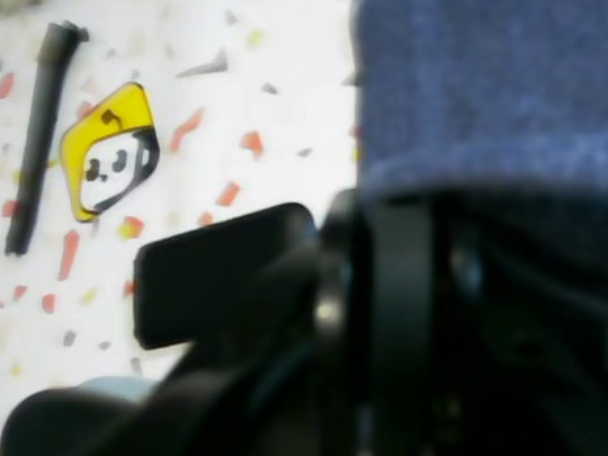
Can you tell how far pixel column 304, row 75 is from the camera?
Answer: 245 millimetres
If I'm looking through this camera, how far away is pixel column 114, row 383?
Answer: 255 millimetres
Pixel column 194, row 229 or pixel column 33, row 1: which one is nearer the camera?
Answer: pixel column 194, row 229
So how far is pixel column 194, row 229 from pixel column 117, row 288?
Answer: 40 millimetres
Where along the depth axis is pixel column 215, row 283, counting from the camera?
Answer: 236 millimetres
